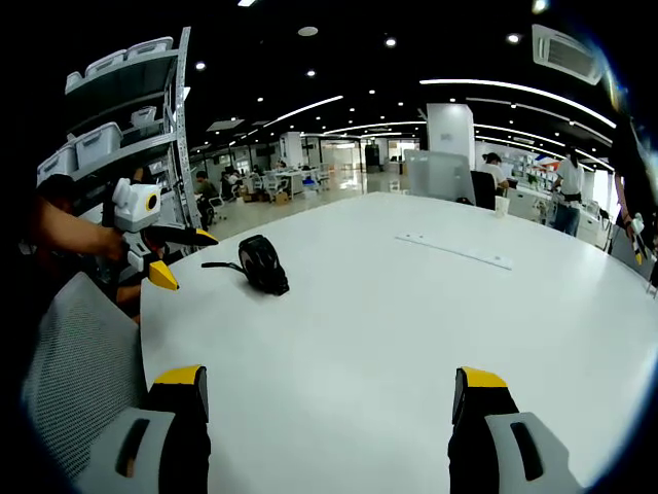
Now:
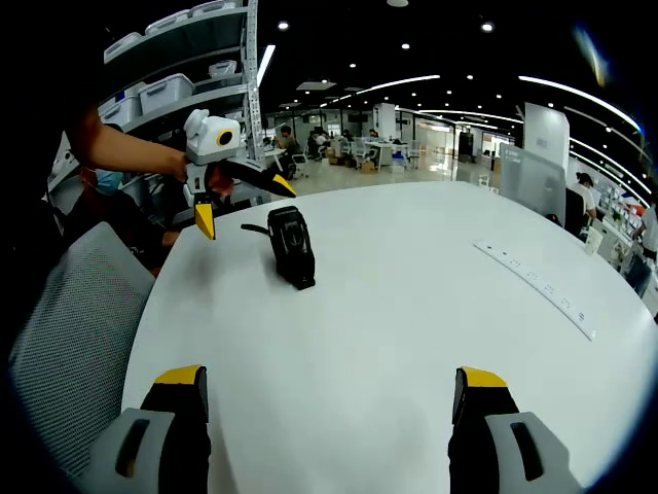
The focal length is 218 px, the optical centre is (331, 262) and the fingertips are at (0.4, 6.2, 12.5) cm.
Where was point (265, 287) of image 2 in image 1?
[249, 302]
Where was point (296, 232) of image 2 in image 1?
[268, 252]
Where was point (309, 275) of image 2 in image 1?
[283, 283]
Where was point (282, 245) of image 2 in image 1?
[258, 263]
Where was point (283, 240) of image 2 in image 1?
[259, 259]
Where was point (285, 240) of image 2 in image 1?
[261, 258]
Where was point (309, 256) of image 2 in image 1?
[280, 269]
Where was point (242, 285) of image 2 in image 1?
[229, 306]
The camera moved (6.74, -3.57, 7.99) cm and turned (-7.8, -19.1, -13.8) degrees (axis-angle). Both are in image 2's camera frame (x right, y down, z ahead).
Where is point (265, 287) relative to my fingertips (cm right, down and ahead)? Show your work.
Same point in image 1: (249, 302)
Lens distortion: small
Without the rotation = (249, 302) rotated by (7.8, 19.1, 13.8) degrees = (322, 260)
Shift in x = 322 − 265 = 57 px
Pixels from centre = 322 − 331 = -9 px
Depth = (focal length × move right − pixels from centre × move ahead) ÷ shift = (218 × 6.74 − (-9) × 7.99) ÷ 57 = (1469.32 − (-71.91)) ÷ 57 = 1541.23 ÷ 57 = 27.0 cm
Right of the camera ≈ -8.5 cm
Down from the camera ≈ 3.2 cm
Offset = (right, down, depth) − fingertips = (-8.5, 3.2, 27.0) − (0.4, 6.2, 12.5) = (-8.9, -3.0, 14.5) cm
Would closing now pinch that exact spot? no
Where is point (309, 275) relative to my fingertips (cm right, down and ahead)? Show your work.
Same point in image 1: (283, 283)
Lens distortion: small
Without the rotation = (283, 283) rotated by (7.8, 19.1, 13.8) degrees = (356, 250)
Shift in x = 356 − 309 = 47 px
Pixels from centre = 356 − 331 = 25 px
Depth = (focal length × move right − pixels from centre × move ahead) ÷ shift = (218 × 6.74 − 25 × 7.99) ÷ 47 = (1469.32 − 199.75) ÷ 47 = 1269.57 ÷ 47 = 27.0 cm
Right of the camera = (x − centre x) × depth ÷ focal length = (309 − 331) × 27.0 ÷ 218 = -2.7 cm
Down from the camera = (y − centre y) × depth ÷ focal length = (275 − 262) × 27.0 ÷ 218 = 1.6 cm
Offset = (right, down, depth) − fingertips = (-2.7, 1.6, 27.0) − (0.4, 6.2, 12.5) = (-3.1, -4.6, 14.5) cm
Would closing now pinch that exact spot? no
